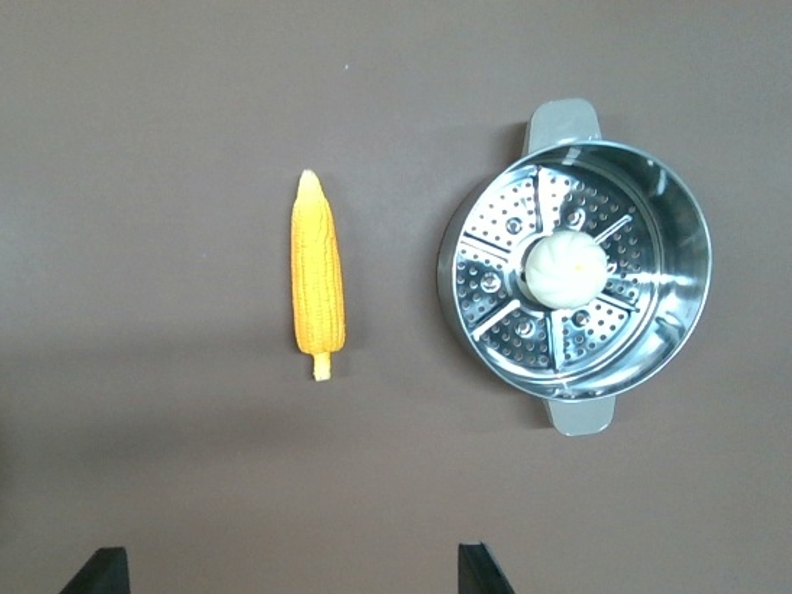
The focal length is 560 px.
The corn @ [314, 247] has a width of 5 cm.
